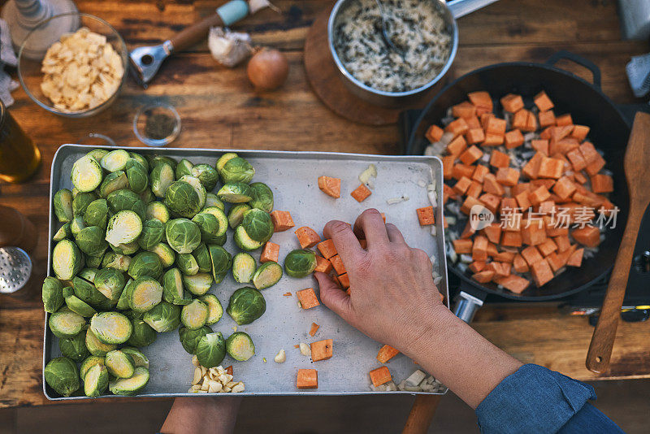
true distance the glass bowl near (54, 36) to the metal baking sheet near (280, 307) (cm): 43
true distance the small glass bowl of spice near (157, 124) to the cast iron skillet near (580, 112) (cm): 52
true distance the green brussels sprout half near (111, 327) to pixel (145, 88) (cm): 32
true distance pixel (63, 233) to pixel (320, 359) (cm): 28
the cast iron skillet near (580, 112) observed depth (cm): 74
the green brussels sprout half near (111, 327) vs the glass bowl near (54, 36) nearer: green brussels sprout half
